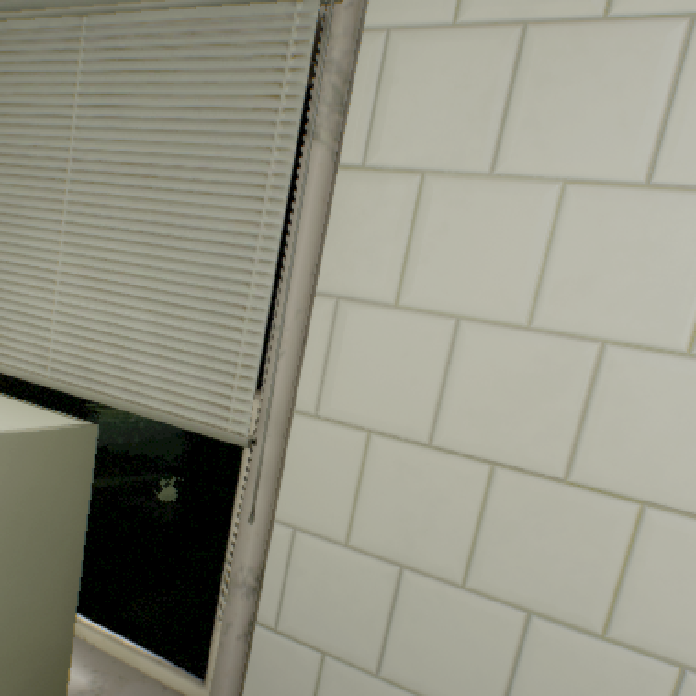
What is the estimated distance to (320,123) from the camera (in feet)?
4.06

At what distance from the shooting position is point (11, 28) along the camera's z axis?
1.58 metres

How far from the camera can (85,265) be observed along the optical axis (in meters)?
1.45

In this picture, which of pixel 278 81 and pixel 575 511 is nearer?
pixel 575 511

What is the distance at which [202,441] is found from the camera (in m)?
1.49

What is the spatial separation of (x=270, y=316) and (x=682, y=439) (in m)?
0.93

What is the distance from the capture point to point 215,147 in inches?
51.7

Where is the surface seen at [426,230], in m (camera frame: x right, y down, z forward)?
(0.14, -0.21, 1.16)

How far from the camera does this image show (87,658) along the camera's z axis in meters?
1.54

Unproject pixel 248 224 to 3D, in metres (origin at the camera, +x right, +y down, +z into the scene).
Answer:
(-0.21, -0.25, 1.27)

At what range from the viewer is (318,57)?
4.09 feet

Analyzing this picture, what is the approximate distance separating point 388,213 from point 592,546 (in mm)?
718

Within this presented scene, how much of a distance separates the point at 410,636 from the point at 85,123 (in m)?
1.38

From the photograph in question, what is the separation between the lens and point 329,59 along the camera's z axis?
124cm

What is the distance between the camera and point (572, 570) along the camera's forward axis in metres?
1.02

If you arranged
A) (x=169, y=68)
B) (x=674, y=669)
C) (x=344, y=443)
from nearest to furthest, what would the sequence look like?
(x=674, y=669)
(x=344, y=443)
(x=169, y=68)

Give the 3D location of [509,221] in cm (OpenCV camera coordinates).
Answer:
(28, -21, 110)

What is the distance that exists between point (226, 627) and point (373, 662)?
1.17 feet

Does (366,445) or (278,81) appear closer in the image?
(366,445)

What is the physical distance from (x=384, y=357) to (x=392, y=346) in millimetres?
26

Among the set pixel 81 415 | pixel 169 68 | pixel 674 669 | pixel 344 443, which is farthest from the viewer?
pixel 81 415

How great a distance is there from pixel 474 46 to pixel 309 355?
0.63 meters

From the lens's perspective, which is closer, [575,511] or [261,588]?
[575,511]
